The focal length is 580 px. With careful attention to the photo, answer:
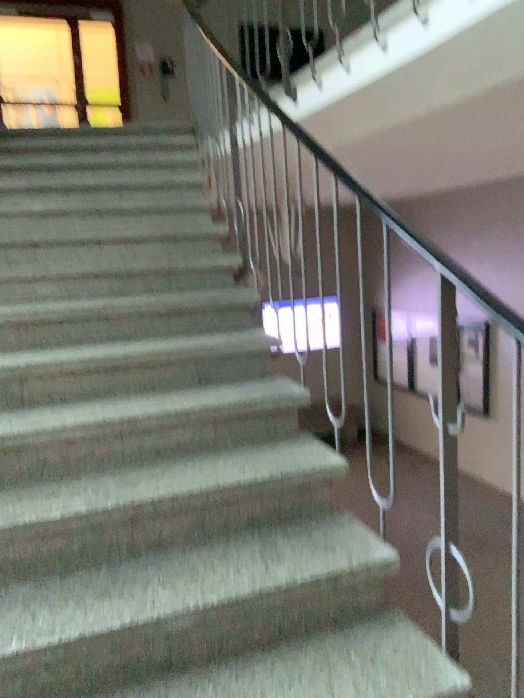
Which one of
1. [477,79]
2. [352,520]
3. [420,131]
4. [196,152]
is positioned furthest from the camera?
[196,152]

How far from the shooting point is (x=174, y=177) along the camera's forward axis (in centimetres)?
375

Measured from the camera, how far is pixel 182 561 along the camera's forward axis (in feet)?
5.27

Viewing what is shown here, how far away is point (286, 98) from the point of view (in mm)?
3291

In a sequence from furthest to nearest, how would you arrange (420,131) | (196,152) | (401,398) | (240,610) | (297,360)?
(196,152) > (420,131) > (297,360) > (401,398) > (240,610)

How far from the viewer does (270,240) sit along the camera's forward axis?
2463 millimetres

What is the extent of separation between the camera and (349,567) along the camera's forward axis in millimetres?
1521

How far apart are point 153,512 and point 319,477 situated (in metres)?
0.51

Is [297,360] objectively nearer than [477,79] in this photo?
Yes

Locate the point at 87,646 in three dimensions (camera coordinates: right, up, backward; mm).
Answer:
(-385, -678, -1294)

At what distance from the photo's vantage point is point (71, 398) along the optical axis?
6.82 feet

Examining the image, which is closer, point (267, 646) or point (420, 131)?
point (267, 646)

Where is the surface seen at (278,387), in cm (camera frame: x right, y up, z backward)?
(7, -18, -229)

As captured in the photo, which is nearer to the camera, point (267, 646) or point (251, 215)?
point (267, 646)

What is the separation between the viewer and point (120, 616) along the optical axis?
1.37 metres

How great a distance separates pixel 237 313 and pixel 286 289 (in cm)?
40

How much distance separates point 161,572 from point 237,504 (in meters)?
0.28

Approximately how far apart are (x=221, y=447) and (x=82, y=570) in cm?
59

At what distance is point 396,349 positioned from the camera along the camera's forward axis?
4.99 feet

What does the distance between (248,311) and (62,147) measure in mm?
2380

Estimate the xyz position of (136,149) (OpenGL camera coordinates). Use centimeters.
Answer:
(-88, 135, -411)

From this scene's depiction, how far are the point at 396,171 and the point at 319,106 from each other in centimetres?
131

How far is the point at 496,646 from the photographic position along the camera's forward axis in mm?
4184
